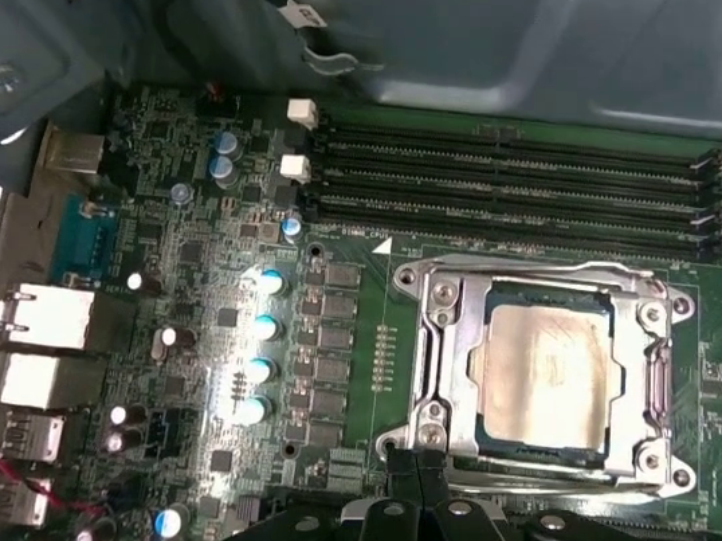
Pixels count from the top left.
need distance point (x=580, y=329) to the cpu cover at (x=652, y=384)
No need to be exact.
3 centimeters.

How far is point (x=403, y=443) from point (x=297, y=215)? No need to be exact.
8 centimeters.

Could you tell me how far apart point (x=674, y=97) and point (x=159, y=75) really are? No need to be exact.
18 centimeters.

